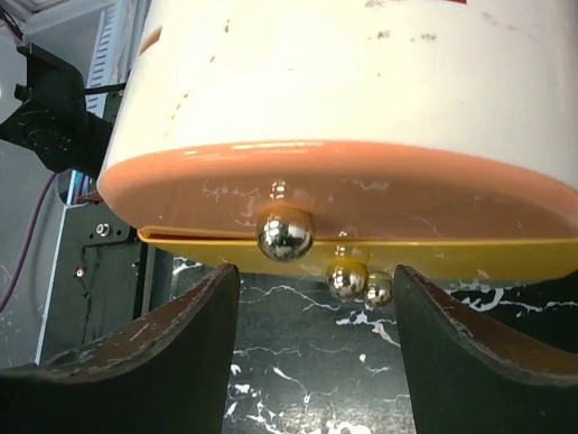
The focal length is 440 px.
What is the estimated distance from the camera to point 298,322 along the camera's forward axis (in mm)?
378

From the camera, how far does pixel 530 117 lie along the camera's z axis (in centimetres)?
12.9

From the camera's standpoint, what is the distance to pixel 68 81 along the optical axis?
41.9 centimetres

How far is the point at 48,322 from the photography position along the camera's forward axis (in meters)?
0.498

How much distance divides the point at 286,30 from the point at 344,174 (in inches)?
2.02

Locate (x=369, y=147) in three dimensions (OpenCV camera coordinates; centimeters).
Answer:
(2.3, -1.9, 12.2)

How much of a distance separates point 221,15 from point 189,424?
0.430 ft

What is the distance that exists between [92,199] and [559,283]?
479mm

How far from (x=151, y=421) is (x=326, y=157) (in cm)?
8.1

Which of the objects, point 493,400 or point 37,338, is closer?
point 493,400

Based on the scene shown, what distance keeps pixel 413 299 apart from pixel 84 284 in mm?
458

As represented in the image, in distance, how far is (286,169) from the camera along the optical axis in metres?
0.134

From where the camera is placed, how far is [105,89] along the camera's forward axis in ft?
1.623

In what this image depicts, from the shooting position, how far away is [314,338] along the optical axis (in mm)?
368

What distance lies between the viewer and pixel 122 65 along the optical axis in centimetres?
57.8

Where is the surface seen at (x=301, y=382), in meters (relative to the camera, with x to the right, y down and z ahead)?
(0.011, 0.137, 0.361)

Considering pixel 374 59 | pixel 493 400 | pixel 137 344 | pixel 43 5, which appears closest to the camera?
pixel 493 400

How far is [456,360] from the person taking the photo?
0.079 metres

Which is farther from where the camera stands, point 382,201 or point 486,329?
point 382,201

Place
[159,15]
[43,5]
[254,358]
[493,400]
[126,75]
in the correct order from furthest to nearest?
[43,5] > [126,75] > [254,358] > [159,15] > [493,400]

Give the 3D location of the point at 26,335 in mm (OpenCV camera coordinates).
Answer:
(-295, 134, 510)

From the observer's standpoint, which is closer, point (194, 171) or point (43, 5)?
point (194, 171)

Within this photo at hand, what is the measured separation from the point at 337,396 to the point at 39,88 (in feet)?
1.181
